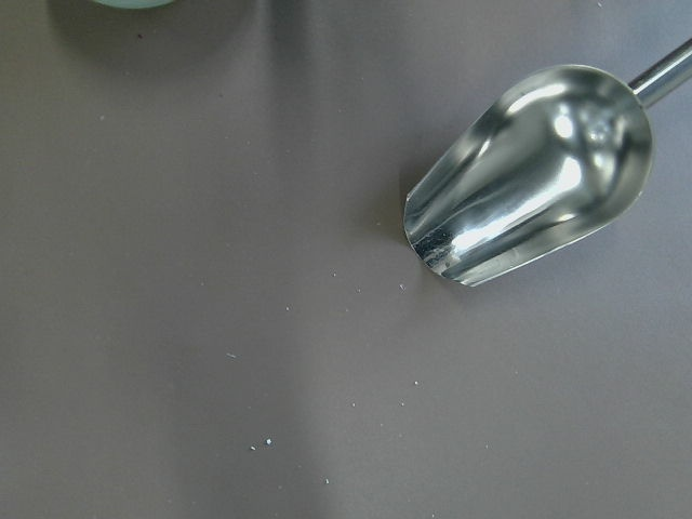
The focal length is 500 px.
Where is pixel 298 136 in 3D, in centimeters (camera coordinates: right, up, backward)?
(-3.1, 7.8, -32.4)

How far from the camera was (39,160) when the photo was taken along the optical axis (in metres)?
0.323

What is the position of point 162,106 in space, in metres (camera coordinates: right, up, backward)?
(-0.119, 0.098, -0.323)

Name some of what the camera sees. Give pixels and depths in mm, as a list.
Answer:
- shiny metal scoop (530, 174): 298 mm

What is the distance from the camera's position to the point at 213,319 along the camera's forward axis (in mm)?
323

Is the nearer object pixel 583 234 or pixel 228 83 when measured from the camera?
pixel 583 234

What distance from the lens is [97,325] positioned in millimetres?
322

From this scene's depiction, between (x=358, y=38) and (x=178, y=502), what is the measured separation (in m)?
0.322

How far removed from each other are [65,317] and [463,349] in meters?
0.258

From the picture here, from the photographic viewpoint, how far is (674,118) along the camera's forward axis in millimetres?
325

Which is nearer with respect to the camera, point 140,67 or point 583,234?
point 583,234

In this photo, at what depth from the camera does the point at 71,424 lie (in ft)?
1.055

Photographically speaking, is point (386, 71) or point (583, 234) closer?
point (583, 234)

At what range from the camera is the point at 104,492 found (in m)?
0.322

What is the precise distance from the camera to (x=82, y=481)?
322 mm

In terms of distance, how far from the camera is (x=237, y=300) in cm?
32.3

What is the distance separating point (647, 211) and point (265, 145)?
0.825 feet

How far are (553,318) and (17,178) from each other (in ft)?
1.175
